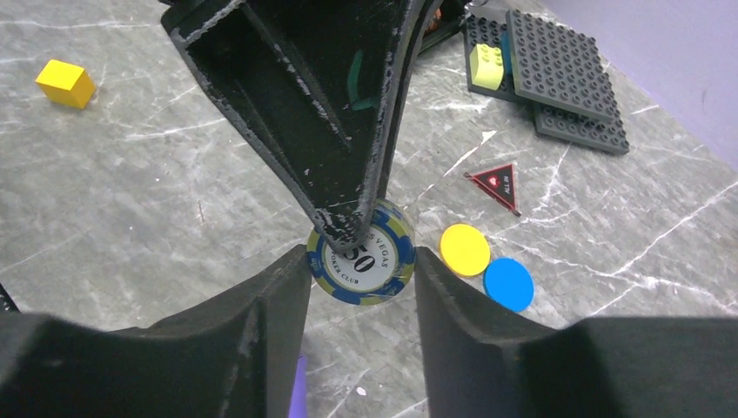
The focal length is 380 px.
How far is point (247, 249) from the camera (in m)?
0.304
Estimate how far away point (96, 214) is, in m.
0.285
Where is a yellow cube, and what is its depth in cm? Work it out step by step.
Position in the image: (65, 83)
Edge pixels: (60, 102), (71, 65)
Size in pixels = √((71 − 60)² + (102 − 65)²) = 39 px
Real size ≈ 3.2 cm
Depth = focal length × real size / size in pixels = 380 × 3.2 / 39 = 31.2 cm
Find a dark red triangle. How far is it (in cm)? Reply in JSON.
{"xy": [493, 180], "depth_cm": 39.7}
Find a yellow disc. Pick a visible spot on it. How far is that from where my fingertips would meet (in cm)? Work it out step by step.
Where the fingertips would meet: pixel (361, 254), depth ≈ 14.9 cm
Yellow disc: pixel (465, 250), depth ≈ 35.1 cm
Forward = object depth − fingertip depth = 35.1 − 14.9 = 20.2 cm
Right of the fingertips ≈ 8.9 cm
Down from the fingertips ≈ 2.1 cm
Straight-line distance = √(forward² + right² + down²) = √(20.2² + 8.9² + 2.1²) = 22.2 cm
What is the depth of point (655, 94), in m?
0.542
